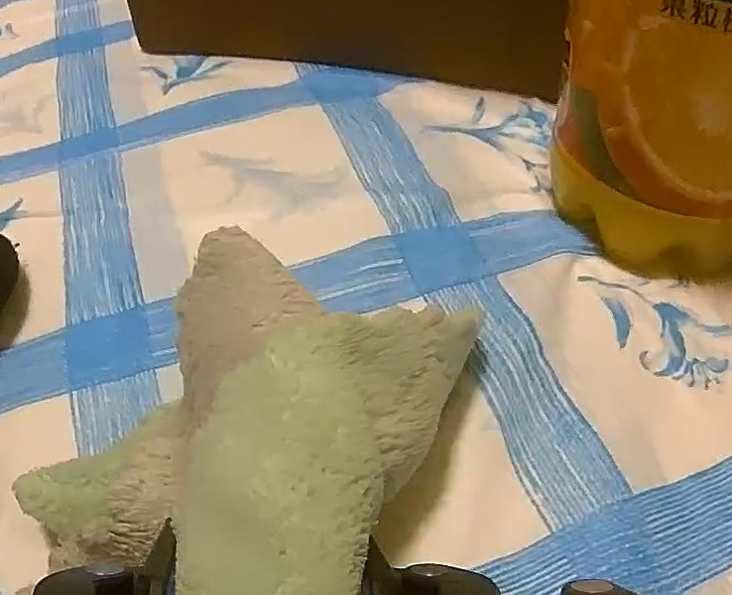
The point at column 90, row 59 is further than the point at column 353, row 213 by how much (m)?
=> 0.098 meters
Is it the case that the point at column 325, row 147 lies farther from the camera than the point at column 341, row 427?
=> yes
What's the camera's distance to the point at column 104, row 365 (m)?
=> 0.217 meters
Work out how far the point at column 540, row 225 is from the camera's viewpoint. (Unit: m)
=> 0.256 meters
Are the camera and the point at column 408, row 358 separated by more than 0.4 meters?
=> no
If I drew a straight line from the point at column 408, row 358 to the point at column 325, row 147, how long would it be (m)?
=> 0.148 meters
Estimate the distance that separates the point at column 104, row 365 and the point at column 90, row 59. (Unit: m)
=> 0.215 meters
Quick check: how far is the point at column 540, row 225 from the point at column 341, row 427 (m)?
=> 0.149 meters
